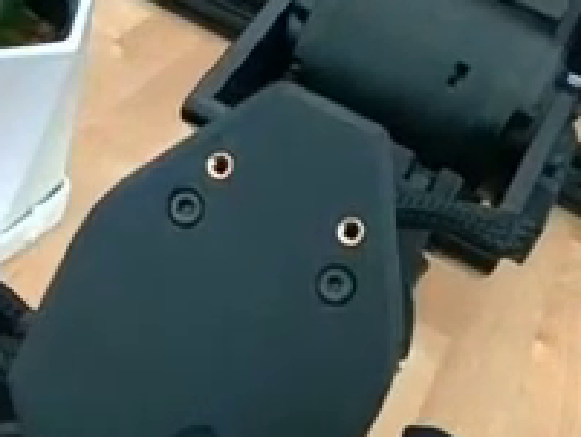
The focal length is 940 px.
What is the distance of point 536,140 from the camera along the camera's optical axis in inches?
8.51

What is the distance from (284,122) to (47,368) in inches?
2.15

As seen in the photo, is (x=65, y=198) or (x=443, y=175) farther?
(x=65, y=198)

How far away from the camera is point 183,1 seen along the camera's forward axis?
804 mm

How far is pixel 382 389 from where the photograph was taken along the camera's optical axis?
0.474 ft

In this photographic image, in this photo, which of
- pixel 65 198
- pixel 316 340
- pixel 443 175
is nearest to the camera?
pixel 316 340

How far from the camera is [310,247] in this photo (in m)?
0.15

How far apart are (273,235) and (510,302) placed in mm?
516

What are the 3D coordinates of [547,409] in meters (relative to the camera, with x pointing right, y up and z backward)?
(0.155, -0.117, -0.571)

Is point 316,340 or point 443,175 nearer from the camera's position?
point 316,340

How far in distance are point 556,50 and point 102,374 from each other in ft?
0.42

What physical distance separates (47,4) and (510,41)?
0.34 meters

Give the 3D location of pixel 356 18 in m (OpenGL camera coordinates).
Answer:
(0.014, 0.044, -0.216)

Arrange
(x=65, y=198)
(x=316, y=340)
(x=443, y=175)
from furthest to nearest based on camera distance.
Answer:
(x=65, y=198) → (x=443, y=175) → (x=316, y=340)

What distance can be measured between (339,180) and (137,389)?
46mm

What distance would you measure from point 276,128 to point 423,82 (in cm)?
7.3

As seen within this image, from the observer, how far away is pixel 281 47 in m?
0.23

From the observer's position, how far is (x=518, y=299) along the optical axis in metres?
0.64

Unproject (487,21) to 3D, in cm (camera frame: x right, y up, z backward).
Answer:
(4.3, 4.3, -21.7)

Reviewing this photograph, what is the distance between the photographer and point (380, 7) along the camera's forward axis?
21.7cm

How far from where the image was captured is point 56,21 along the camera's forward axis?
49.3 centimetres

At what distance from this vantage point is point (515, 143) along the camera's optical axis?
8.48 inches
